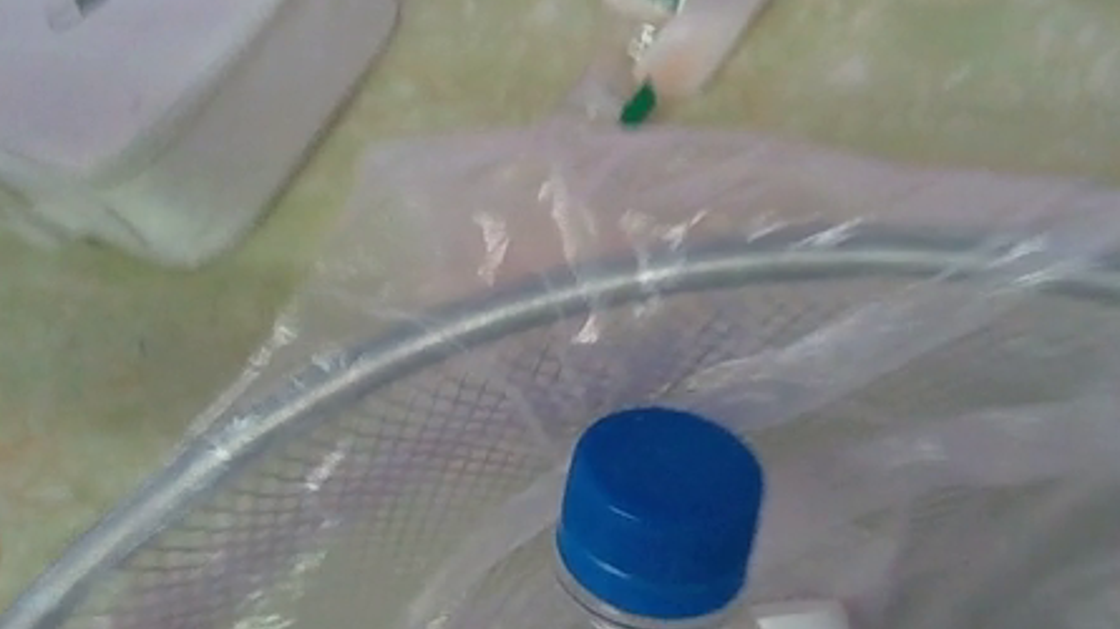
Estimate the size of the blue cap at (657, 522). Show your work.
Real span ≈ 3.0 cm
Opposite edges: (641, 614), (678, 413)
Apparent span = √((678 − 641)² + (614 − 413)²) = 204 px
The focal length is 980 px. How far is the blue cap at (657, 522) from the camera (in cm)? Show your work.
Depth = focal length × real span ÷ apparent span = 980 × 3.0 ÷ 204 = 14.4 cm
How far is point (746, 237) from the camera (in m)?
0.127
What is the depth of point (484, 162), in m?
0.131
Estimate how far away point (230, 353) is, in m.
0.514
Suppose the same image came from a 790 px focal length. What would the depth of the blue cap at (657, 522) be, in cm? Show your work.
Depth = focal length × real span ÷ apparent span = 790 × 3.0 ÷ 204 = 11.6 cm
